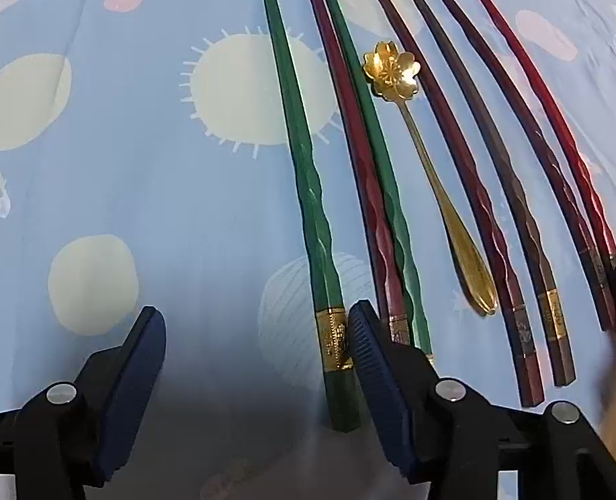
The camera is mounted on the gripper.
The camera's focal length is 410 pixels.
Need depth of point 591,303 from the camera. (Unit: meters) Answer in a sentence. The camera is separated from point 591,303 by 0.152 meters.
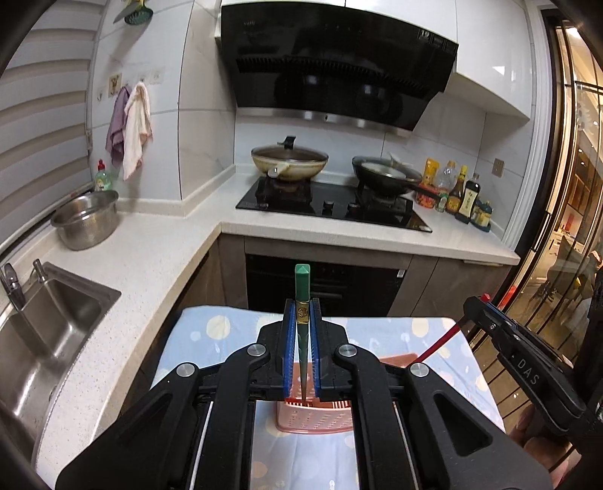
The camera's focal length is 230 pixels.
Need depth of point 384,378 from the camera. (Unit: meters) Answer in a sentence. The camera is separated from point 384,378 by 0.061 meters.
